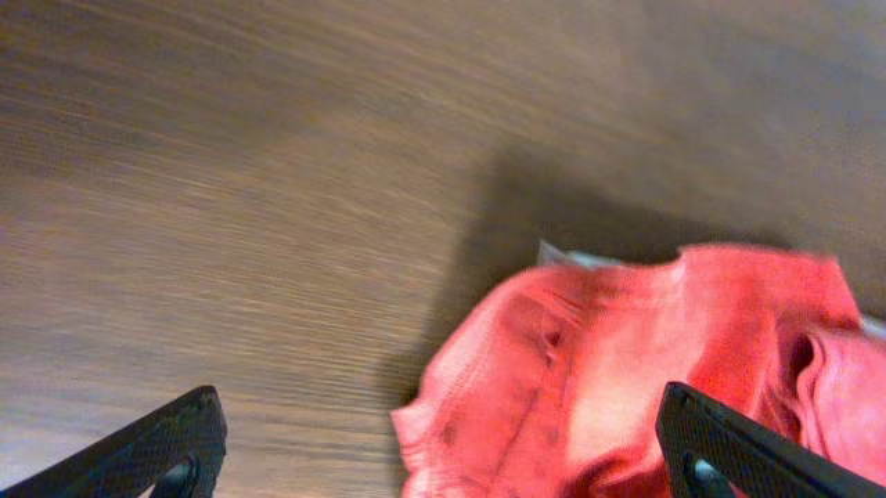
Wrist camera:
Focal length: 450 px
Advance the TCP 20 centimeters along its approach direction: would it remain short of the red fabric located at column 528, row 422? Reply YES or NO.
NO
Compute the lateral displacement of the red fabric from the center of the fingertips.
right: 3.8 centimeters
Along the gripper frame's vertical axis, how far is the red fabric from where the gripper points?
down: 8.4 centimeters
